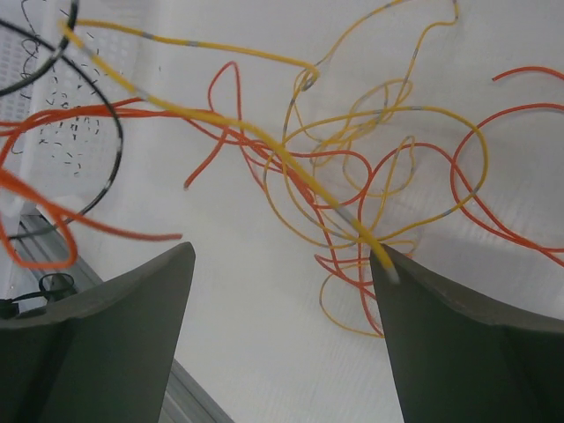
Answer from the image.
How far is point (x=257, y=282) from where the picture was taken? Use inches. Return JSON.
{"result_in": 11.2}
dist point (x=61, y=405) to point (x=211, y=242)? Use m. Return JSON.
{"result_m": 0.255}
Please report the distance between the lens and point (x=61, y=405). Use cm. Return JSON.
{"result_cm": 6.6}
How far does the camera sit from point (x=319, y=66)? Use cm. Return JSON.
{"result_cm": 25.9}
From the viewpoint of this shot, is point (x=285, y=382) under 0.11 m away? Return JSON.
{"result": false}
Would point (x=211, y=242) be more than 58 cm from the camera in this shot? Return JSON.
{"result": false}
